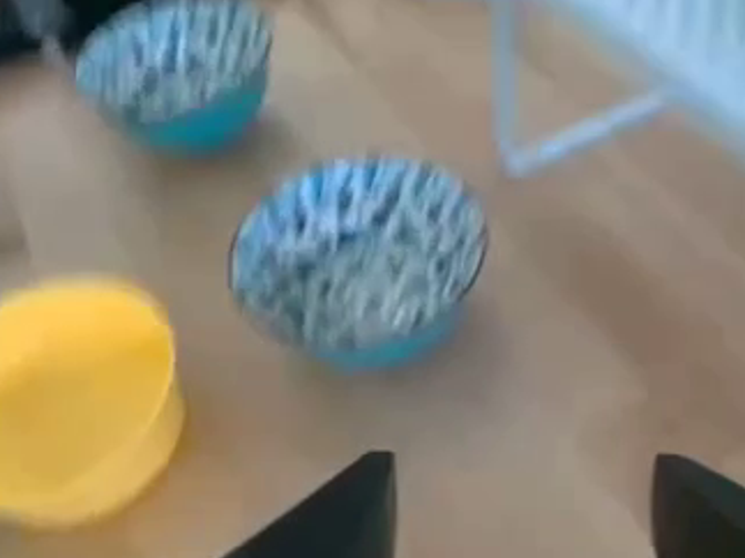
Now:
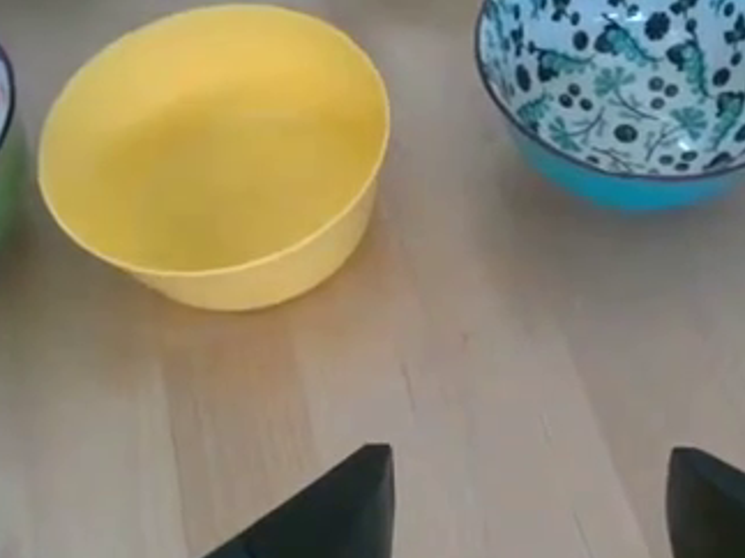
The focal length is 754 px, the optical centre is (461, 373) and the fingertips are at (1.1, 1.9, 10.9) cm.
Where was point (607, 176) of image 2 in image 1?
[364, 339]
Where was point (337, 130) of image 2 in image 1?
[136, 353]
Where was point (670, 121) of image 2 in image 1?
[405, 285]
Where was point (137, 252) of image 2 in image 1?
out of view
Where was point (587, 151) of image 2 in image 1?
[345, 324]
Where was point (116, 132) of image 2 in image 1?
out of view
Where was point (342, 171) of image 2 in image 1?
[147, 382]
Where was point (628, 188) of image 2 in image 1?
[382, 345]
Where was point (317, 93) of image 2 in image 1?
[116, 332]
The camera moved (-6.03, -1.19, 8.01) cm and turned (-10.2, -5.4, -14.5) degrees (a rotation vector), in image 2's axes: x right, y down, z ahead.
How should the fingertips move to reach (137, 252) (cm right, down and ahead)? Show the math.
Same point in image 1: out of view, so can't triangulate
Estimated depth ≈ 29.2 cm
Right of the camera = (x − centre x) × depth / focal length = (137 − 461) × 29.2 / 754 = -12.5 cm
Down from the camera = (y − centre y) × depth / focal length = (252 − 373) × 29.2 / 754 = -4.7 cm
Offset = (right, down, depth) − fingertips = (-12.5, -4.7, 29.2) − (1.1, 1.9, 10.9) = (-13.6, -6.6, 18.3) cm
Is that point where the fingertips would close? no
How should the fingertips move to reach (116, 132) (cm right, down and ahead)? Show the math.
Same point in image 1: out of view, so can't triangulate
Estimated depth ≈ 29.8 cm
Right of the camera ≈ -13.8 cm
Down from the camera ≈ -9.6 cm
Offset = (right, down, depth) − fingertips = (-13.8, -9.6, 29.8) − (1.1, 1.9, 10.9) = (-14.9, -11.5, 18.9) cm
Is that point where the fingertips would close? no
